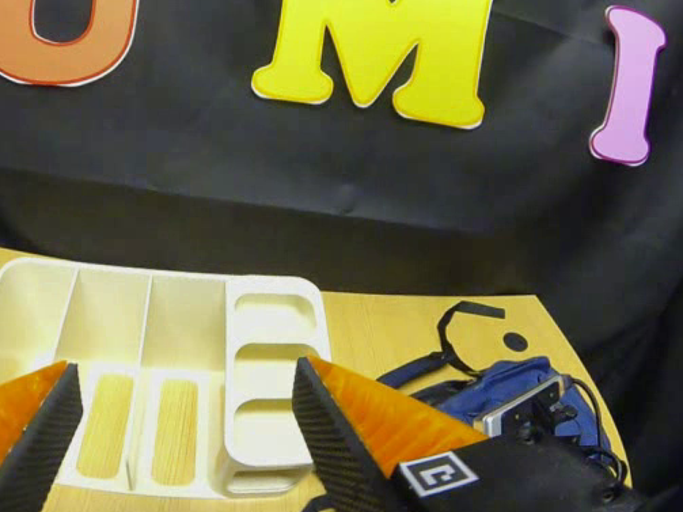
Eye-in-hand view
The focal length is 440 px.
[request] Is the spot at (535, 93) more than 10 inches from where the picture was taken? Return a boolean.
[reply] true
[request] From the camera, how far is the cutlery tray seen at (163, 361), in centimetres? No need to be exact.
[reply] approx. 47 centimetres
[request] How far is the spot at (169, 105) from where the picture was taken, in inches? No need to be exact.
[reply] approx. 20 inches
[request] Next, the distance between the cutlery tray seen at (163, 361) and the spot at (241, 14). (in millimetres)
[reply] approx. 501 millimetres
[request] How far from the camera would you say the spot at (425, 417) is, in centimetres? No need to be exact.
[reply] approx. 12 centimetres
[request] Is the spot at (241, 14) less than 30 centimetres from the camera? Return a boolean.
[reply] false
